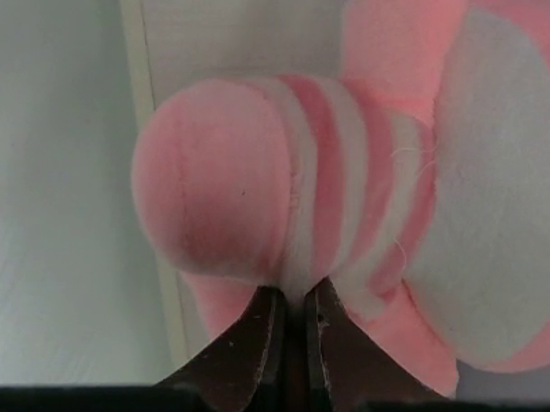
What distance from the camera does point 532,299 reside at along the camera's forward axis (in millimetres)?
146

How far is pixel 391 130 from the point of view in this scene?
0.486ft

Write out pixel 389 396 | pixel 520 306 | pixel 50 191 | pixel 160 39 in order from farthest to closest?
pixel 50 191
pixel 160 39
pixel 520 306
pixel 389 396

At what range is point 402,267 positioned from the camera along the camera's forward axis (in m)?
0.160

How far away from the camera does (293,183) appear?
0.409ft

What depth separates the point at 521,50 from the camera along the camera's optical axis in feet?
0.464

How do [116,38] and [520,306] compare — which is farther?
[116,38]

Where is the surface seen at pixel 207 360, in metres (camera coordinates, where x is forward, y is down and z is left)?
(0.087, 0.025, 0.011)

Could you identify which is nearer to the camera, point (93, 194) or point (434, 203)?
point (434, 203)

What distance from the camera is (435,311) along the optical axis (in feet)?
0.541

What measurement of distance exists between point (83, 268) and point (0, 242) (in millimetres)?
38

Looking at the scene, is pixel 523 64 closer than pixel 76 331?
Yes

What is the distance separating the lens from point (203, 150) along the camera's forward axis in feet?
0.410

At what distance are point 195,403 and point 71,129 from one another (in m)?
0.230

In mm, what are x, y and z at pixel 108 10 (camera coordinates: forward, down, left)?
(246, -87, 74)

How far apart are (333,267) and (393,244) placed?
25mm

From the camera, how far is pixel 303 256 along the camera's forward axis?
0.128 m

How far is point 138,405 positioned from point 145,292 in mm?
254

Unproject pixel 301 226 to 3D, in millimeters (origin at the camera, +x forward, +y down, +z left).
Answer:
(127, 5, -6)

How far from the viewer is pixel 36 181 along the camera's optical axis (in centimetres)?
23.8

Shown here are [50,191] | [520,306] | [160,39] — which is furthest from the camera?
[50,191]

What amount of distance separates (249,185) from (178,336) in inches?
4.43

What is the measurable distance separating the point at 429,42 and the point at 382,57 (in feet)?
0.045
